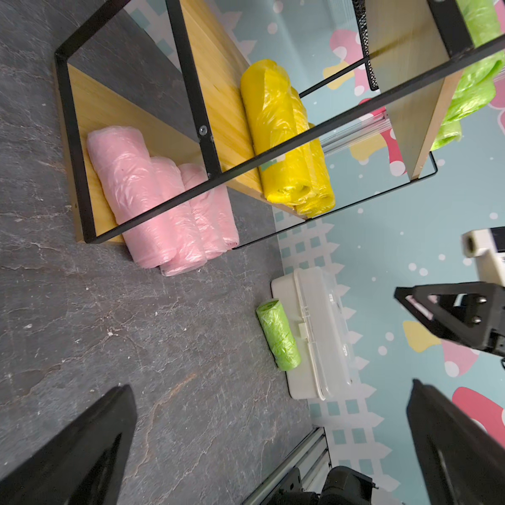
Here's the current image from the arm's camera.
Compared with the pale pink roll seen at column 119, row 155, is the yellow trash-bag roll seen at column 265, row 79 further right or left in the photo?

right

If the goal is to widen the gap to the yellow trash-bag roll seen at column 265, row 79, should the gripper travel up or down in the image?

down

Toward the pale pink roll seen at column 119, row 155, does the yellow trash-bag roll seen at column 265, row 79 need to move up or down in the image?

down

